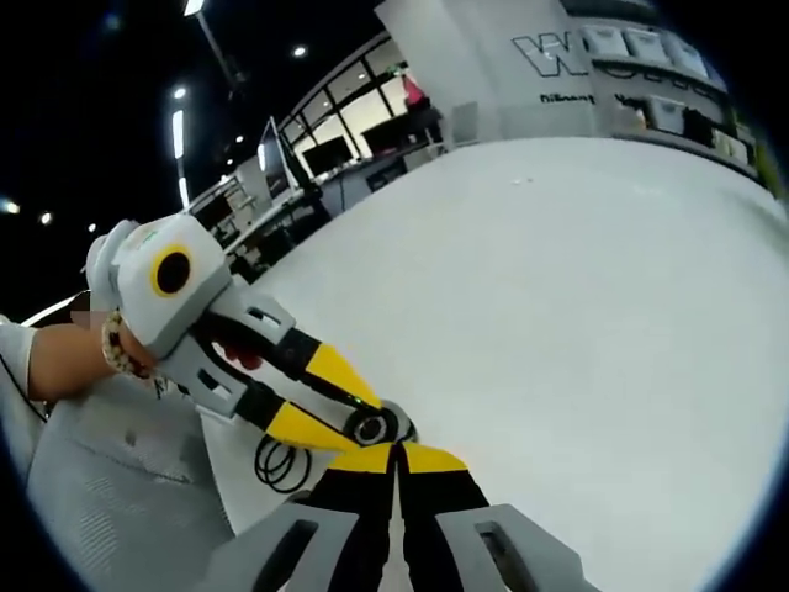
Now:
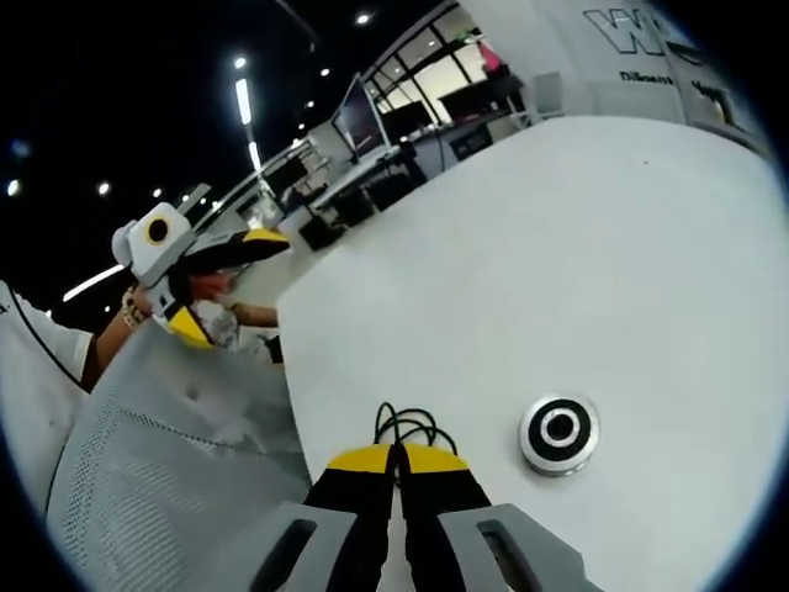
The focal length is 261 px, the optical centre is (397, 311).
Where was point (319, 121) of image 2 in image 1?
[246, 157]
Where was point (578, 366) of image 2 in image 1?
[409, 377]
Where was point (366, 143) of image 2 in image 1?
[277, 186]
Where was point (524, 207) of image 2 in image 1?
[397, 241]
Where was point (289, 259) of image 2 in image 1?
hidden
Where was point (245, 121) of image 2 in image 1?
[178, 155]
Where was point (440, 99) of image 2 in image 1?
[363, 133]
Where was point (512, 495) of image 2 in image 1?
hidden
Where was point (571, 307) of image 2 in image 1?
[411, 326]
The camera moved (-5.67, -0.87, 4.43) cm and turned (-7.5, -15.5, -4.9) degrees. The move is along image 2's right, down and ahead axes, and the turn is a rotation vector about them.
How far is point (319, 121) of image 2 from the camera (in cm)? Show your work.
In image 1: (246, 157)
Lens distortion: too large to triangulate
Depth ≈ 372.7 cm
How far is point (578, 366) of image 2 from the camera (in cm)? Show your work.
In image 1: (409, 377)
Lens distortion: too large to triangulate
Depth ≈ 12.7 cm
